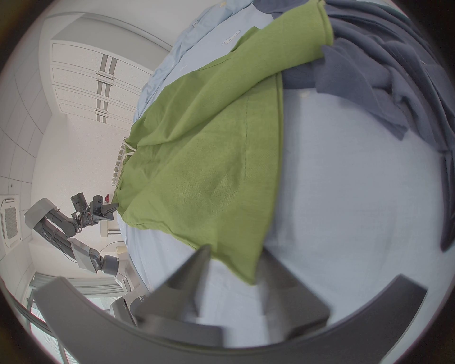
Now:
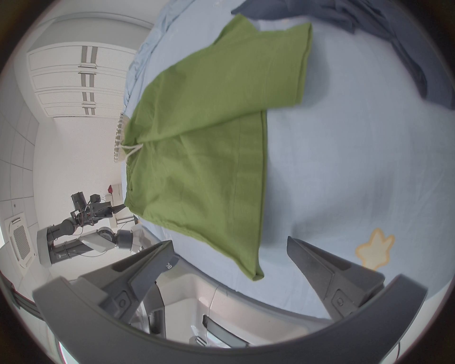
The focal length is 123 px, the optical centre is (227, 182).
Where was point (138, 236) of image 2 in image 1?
[123, 267]
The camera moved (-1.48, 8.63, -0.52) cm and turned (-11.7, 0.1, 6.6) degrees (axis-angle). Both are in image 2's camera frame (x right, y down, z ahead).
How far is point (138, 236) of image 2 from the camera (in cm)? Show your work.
Match in image 1: (123, 267)
Lens distortion: too large to triangulate
Depth: about 39.7 cm
